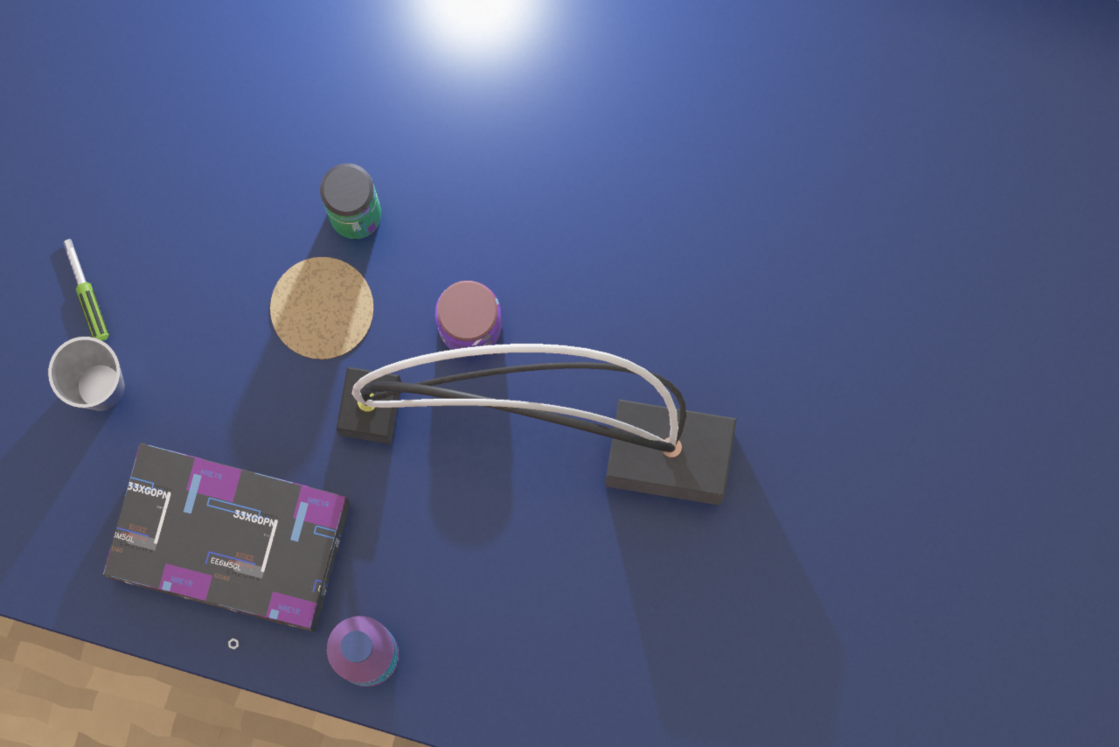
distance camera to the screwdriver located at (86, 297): 10.6 ft
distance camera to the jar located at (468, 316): 10.3 ft
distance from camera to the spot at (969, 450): 10.6 ft
